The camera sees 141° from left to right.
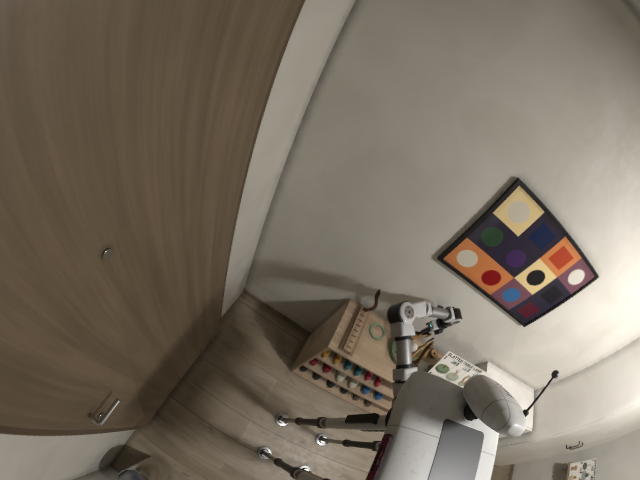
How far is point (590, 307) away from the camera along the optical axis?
0.794m

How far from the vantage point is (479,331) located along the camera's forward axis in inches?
48.26

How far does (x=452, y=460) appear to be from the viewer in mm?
420

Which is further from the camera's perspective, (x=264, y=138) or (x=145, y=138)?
(x=264, y=138)

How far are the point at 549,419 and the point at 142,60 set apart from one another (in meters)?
2.510

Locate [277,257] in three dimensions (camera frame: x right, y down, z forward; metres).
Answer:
(-0.257, 0.106, 1.560)

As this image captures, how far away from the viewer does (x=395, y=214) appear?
1051 mm

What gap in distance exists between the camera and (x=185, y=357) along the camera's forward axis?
49.12 inches

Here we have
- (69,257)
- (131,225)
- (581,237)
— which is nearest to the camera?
(69,257)

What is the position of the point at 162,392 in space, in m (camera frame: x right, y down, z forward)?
(-0.912, 0.883, 1.134)

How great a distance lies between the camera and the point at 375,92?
2.583ft

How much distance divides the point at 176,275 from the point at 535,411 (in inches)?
95.17

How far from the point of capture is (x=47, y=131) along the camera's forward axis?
149 mm

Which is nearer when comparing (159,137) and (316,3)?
(159,137)

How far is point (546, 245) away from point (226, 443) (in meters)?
2.076

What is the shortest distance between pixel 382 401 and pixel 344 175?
1586 millimetres

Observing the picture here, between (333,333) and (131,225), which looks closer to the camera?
(131,225)

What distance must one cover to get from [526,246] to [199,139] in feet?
3.832

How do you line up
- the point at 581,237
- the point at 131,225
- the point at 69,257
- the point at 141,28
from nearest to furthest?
1. the point at 141,28
2. the point at 69,257
3. the point at 131,225
4. the point at 581,237

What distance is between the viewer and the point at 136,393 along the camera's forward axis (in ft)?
2.502

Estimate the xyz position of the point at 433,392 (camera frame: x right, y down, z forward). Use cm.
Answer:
(29.0, 38.9, 54.3)

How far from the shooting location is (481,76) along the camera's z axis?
0.597m

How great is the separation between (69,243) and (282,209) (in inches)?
42.37
